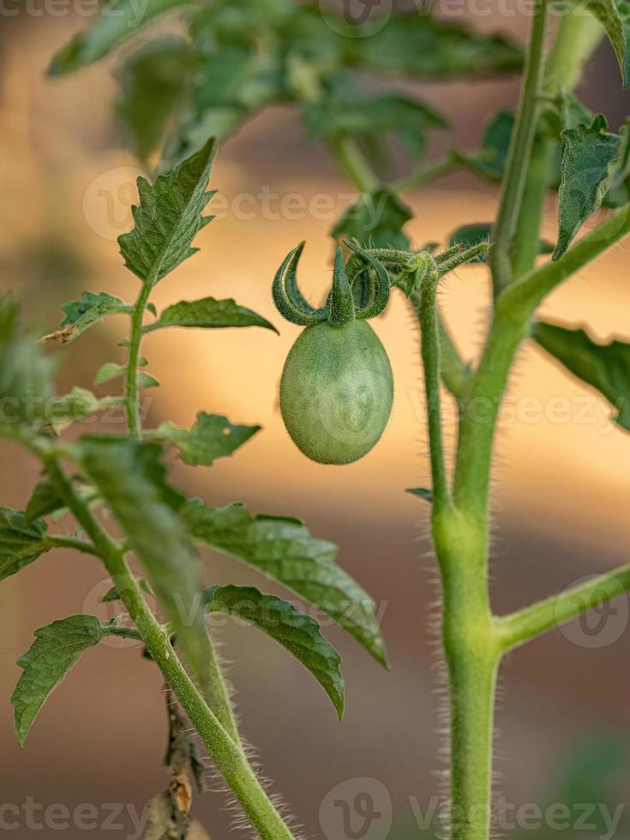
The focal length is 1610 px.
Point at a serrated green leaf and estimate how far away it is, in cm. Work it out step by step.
Position in the image: (151, 531)
Endpoints: (110, 438), (204, 678)
Size in the image = √((204 − 110)² + (678 − 438)²) = 258 px
True size ≈ 4.5 cm
Distance from the camera = focal length × true size ÷ size in the image = 1610 × 4.5 ÷ 258 = 28.1 cm
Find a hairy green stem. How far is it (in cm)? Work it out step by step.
Position in the image: (433, 376)
Endpoints: (426, 255), (440, 507)
Size in the image = √((440 − 426)² + (507 − 255)²) = 252 px
True size ≈ 5.9 cm
Distance from the camera = focal length × true size ÷ size in the image = 1610 × 5.9 ÷ 252 = 37.7 cm
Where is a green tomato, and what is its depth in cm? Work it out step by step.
Position in the image: (337, 391)
Endpoints: (330, 463), (345, 324)
Size in the image = √((345 − 330)² + (463 − 324)²) = 140 px
True size ≈ 3.2 cm
Distance from the camera = focal length × true size ÷ size in the image = 1610 × 3.2 ÷ 140 = 36.8 cm
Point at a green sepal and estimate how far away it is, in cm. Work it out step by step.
Position in the image: (380, 285)
Endpoints: (367, 251), (379, 315)
Size in the image = √((379 − 367)² + (315 − 251)²) = 65 px
True size ≈ 1.5 cm
Distance from the camera = focal length × true size ÷ size in the image = 1610 × 1.5 ÷ 65 = 37.2 cm
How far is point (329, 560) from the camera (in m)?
0.315
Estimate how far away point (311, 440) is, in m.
0.370
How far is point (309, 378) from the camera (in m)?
0.367
